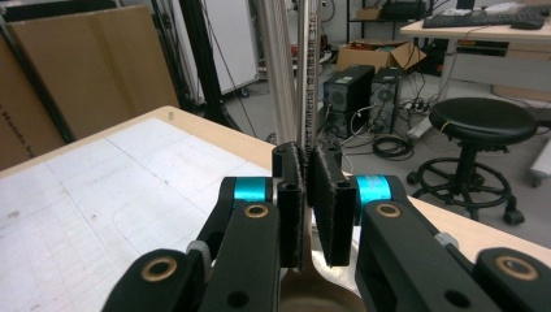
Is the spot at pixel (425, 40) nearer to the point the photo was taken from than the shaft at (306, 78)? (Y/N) N
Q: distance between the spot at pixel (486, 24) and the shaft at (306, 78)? The distance is about 1.49 m.
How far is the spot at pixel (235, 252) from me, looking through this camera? I'd estimate 0.06 m.
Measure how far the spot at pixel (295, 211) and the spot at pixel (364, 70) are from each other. Approximately 1.93 m.
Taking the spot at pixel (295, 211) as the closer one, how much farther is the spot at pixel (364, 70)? by 1.75 m
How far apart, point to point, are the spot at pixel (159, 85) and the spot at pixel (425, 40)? My estimate is 2.58 m.
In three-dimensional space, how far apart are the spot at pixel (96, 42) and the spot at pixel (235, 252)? I get 2.10 m.
